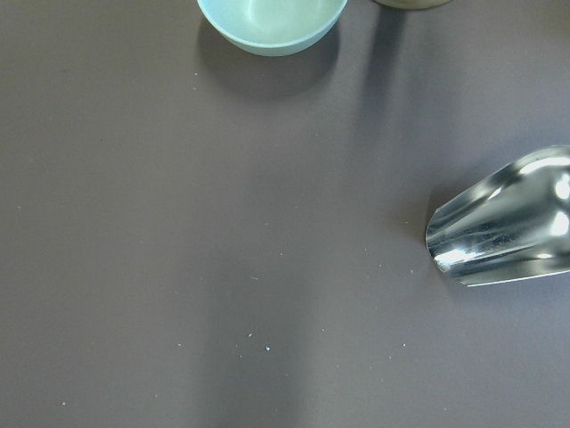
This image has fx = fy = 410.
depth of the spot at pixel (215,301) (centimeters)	36.8
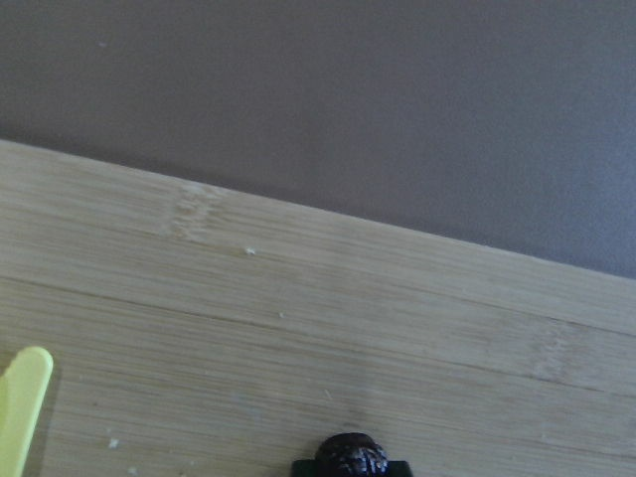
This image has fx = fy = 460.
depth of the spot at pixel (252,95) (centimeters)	16.8
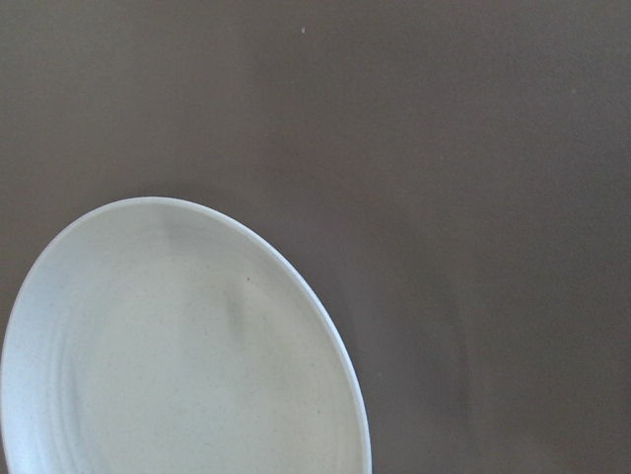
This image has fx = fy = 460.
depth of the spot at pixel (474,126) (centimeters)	17.1
